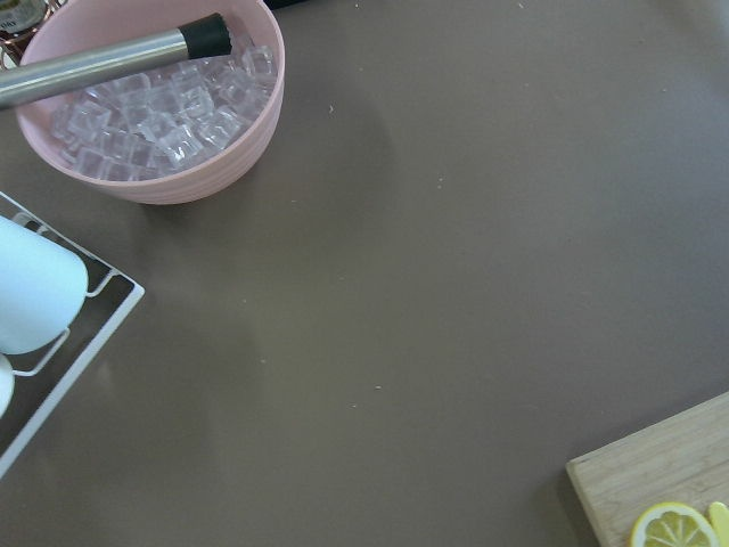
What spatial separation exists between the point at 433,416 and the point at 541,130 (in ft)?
0.875

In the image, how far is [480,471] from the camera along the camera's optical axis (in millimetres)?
378

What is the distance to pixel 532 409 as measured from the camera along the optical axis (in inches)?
15.37

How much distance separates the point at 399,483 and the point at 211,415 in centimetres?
14.7

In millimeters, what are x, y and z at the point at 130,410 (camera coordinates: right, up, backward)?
(-176, -101, -398)

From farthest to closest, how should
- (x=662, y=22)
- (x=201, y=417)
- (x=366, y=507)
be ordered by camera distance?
(x=662, y=22) > (x=201, y=417) > (x=366, y=507)

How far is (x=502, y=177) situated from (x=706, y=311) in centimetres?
19.1

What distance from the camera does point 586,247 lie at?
43.1 cm

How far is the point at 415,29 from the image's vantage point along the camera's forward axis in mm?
510

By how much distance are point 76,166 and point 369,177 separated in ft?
0.744

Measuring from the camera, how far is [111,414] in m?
0.398

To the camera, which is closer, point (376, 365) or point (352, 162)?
point (376, 365)

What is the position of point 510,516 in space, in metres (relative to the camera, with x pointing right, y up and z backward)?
(0.101, -0.167, -0.367)

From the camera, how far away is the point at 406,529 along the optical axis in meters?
0.366

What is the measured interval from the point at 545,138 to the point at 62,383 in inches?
17.44

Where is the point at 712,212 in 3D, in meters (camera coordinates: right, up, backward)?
(0.288, 0.053, -0.438)

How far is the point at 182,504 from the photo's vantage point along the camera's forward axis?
0.376 metres

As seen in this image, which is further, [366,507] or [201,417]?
[201,417]

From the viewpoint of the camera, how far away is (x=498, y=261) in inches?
16.90

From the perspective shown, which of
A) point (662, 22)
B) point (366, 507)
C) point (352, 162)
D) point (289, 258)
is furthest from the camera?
point (662, 22)

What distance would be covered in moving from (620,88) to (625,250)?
160 millimetres

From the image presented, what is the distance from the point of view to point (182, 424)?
394 mm

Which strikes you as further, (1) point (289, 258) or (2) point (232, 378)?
(1) point (289, 258)
